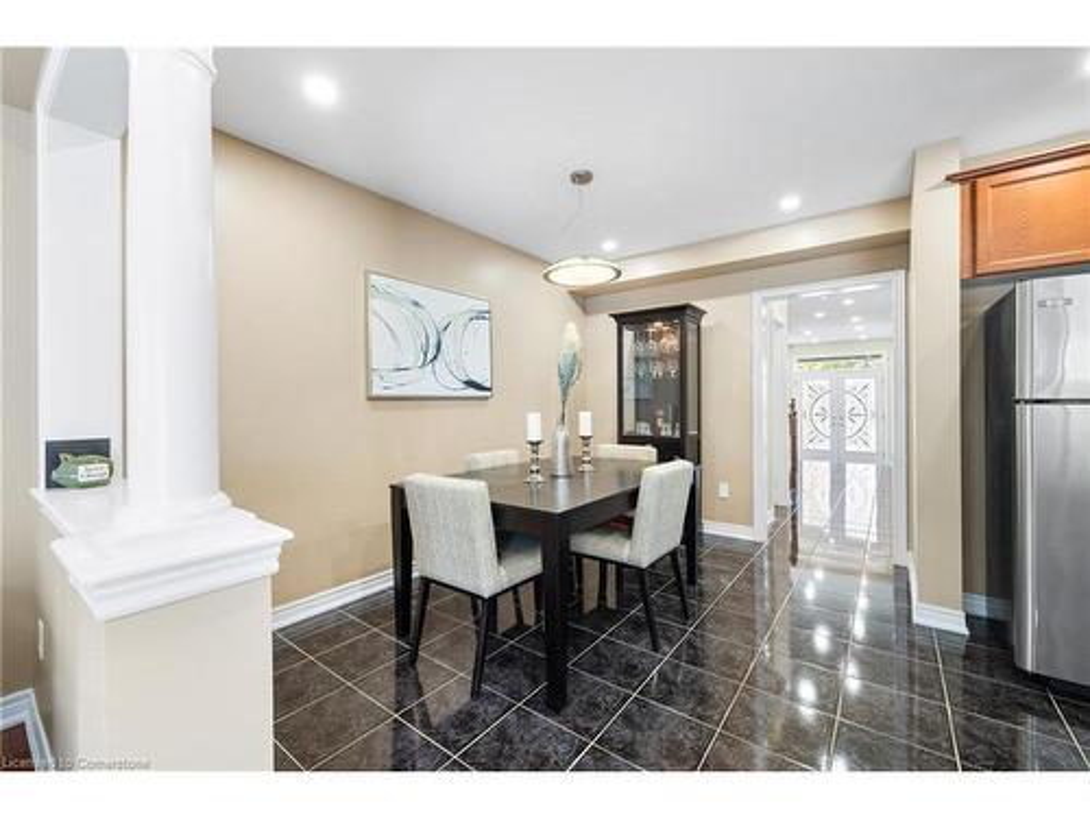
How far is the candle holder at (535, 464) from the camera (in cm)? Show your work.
Edge pixels: (535, 439), (535, 484)
True size ≈ 25.9 cm
Apparent size = 484 − 439 = 45 px
Focal length ≈ 460 px
Depth = focal length × true size ÷ apparent size = 460 × 25.9 ÷ 45 = 264.8 cm
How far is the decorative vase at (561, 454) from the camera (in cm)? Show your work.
Edge pixels: (560, 423), (561, 477)
True size ≈ 32.7 cm
Apparent size = √((561 − 560)² + (477 − 423)²) = 54 px
Depth = focal length × true size ÷ apparent size = 460 × 32.7 ÷ 54 = 278.6 cm
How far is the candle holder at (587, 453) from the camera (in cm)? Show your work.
Edge pixels: (586, 435), (586, 471)
True size ≈ 24.5 cm
Apparent size = 471 − 435 = 36 px
Depth = focal length × true size ÷ apparent size = 460 × 24.5 ÷ 36 = 313.1 cm
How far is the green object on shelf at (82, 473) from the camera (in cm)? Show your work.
Edge pixels: (52, 471), (112, 473)
True size ≈ 21.5 cm
Apparent size = √((112 − 52)² + (473 − 471)²) = 60 px
Depth = focal length × true size ÷ apparent size = 460 × 21.5 ÷ 60 = 164.8 cm
